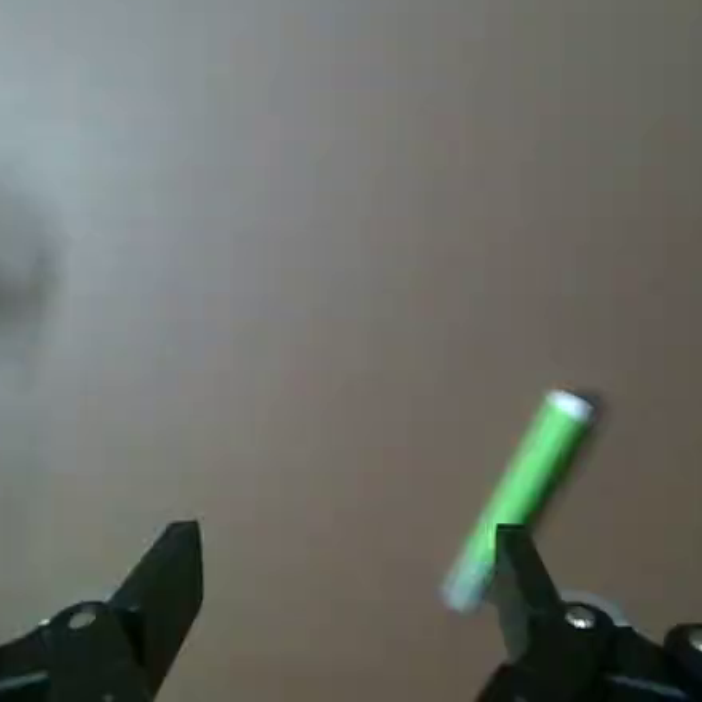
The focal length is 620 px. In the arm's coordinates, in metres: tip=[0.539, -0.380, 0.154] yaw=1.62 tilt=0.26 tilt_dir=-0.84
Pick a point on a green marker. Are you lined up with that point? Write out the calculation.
Green marker: at (533, 474)
Going straight down, the gripper lands at: (432, 350)
Gap right in the image ~ 0.050 m
Gap up in the image ~ -0.059 m
Image right, in the arm's axes = (cos(yaw), sin(yaw)) = (cos(1.62), sin(1.62)) = (-0.049, 0.999)
Image up, in the arm's axes = (-sin(yaw), cos(yaw)) = (-0.999, -0.049)
Move = gap right * image right + gap up * image up = 0.050 * (-0.049, 0.999) + (-0.059) * (-0.999, -0.049) = (0.056, 0.053) m
New position = tip + move = (0.539, -0.380) + (0.056, 0.053) = (0.595, -0.327) m
Length of the move = sqrt(0.056**2 + 0.053**2) = 0.077 m
Lined up (within 0.02 m)? 0.077 >= 0.02, so no
